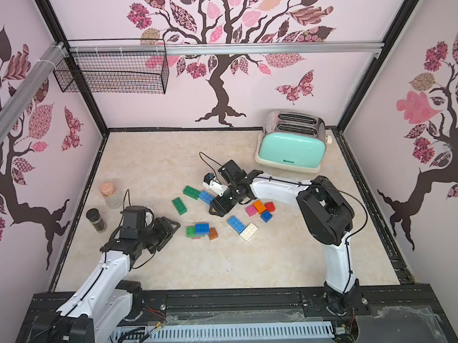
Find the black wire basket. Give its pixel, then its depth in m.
(140, 74), 0.832 m
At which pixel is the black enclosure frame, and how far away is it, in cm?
(38, 324), 40.5 cm
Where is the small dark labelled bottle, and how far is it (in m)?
(93, 214), 0.838 m
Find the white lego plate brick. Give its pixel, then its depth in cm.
(248, 231), 88.6 cm
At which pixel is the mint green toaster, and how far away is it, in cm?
(294, 141), 95.7 cm
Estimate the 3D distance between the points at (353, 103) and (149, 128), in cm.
98.3
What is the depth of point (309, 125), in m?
0.995
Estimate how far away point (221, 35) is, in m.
0.933
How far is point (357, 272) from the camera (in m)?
0.821
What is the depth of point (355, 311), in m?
0.734
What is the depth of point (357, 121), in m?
1.194
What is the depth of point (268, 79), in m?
1.084
